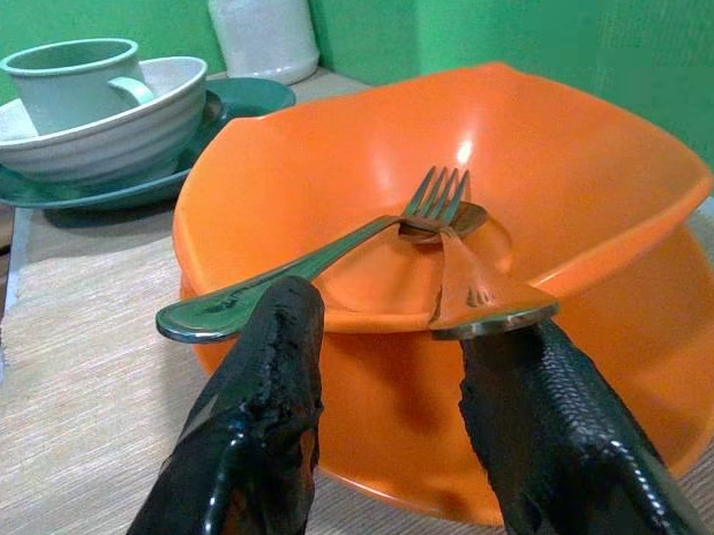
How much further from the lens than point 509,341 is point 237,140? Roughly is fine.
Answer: 147 millimetres.
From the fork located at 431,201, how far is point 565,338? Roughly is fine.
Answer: 156 millimetres.
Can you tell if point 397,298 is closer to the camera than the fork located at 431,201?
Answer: Yes.
